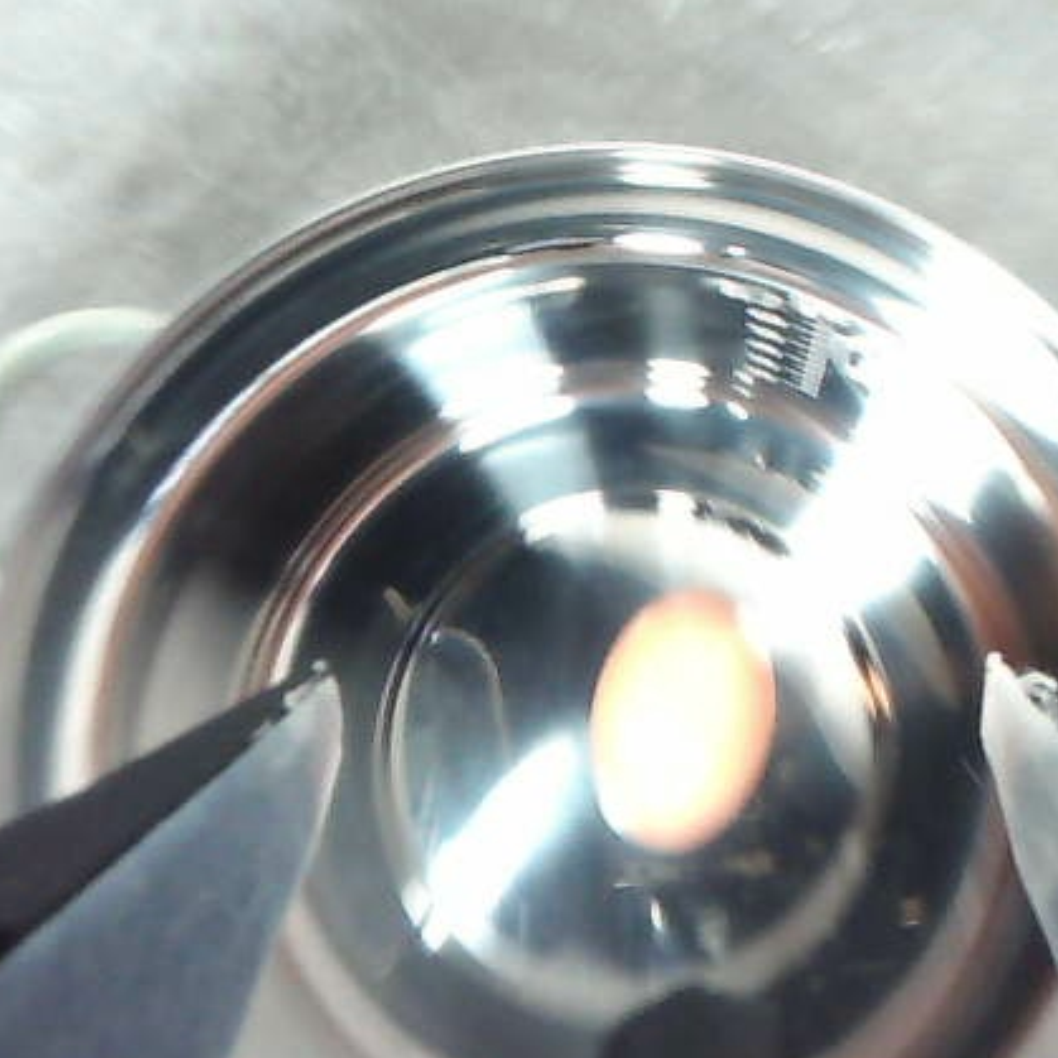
how big is the egg lengthwise
A: 150 millimeters B: 66 millimeters C: 226 millimeters D: 100 millimeters
B: 66 millimeters
Could you tell me the width of the egg?
A: 46 millimeters B: 32 millimeters
A: 46 millimeters
